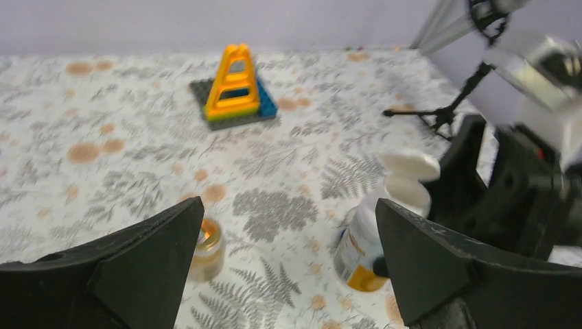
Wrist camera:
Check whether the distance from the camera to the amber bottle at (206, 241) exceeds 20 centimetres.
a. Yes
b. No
a
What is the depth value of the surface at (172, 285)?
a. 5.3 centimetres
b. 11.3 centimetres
b
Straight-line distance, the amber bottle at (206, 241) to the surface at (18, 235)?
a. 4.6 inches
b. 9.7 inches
b
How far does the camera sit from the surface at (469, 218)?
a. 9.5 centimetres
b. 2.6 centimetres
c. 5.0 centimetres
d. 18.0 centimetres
d
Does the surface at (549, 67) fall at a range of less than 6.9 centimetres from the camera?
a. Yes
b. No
b
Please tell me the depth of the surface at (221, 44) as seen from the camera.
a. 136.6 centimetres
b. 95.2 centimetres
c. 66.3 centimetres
c
